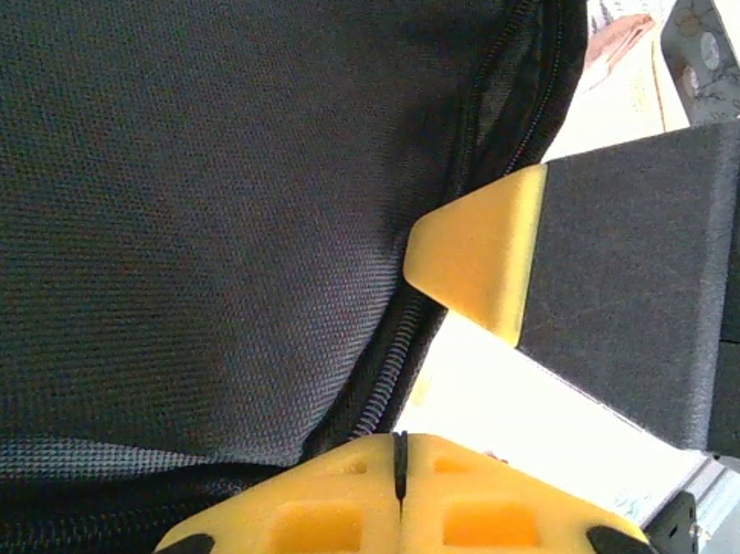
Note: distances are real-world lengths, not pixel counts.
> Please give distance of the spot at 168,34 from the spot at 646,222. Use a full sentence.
From the spot at 168,34 to the spot at 646,222 it is 96 mm.
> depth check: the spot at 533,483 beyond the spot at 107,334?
No.
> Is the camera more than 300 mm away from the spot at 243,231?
No.
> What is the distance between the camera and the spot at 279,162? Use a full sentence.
The camera sees the spot at 279,162 at a depth of 123 mm.
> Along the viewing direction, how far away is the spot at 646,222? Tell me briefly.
The spot at 646,222 sits 105 mm from the camera.
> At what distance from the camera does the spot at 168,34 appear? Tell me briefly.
The scene depth at the spot at 168,34 is 111 mm.
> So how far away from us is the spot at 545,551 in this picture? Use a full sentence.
The picture puts the spot at 545,551 at a depth of 62 mm.
